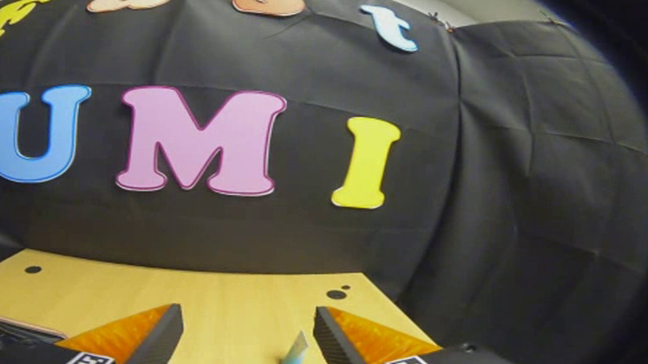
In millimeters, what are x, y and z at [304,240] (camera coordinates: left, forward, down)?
(53, 710, 182)

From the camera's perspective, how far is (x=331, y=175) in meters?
0.69

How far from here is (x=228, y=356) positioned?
0.34 m

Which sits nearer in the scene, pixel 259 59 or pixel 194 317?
pixel 194 317

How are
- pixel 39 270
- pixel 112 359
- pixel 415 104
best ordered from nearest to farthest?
pixel 112 359, pixel 39 270, pixel 415 104

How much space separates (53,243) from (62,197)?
0.611 feet

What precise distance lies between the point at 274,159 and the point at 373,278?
0.58 m

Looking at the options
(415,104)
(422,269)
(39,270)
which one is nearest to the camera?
(39,270)

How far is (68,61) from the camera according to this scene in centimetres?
32.8

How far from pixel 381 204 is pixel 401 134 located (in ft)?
0.81

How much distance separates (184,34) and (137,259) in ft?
2.27

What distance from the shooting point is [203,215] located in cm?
58.4

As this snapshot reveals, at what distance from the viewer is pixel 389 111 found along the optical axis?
2.376ft

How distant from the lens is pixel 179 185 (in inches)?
21.35

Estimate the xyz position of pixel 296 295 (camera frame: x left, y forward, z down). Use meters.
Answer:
(0.060, 0.630, 0.336)

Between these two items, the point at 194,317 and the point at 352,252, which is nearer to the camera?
the point at 194,317

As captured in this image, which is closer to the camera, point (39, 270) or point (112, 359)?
point (112, 359)

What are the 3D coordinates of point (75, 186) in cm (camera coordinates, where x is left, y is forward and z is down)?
(58.8, 42.2, -1.6)

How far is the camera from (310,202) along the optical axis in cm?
68.7

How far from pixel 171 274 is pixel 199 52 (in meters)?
0.67

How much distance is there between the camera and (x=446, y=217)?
3.005ft

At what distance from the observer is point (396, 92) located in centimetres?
72.5

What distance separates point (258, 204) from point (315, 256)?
0.25 meters
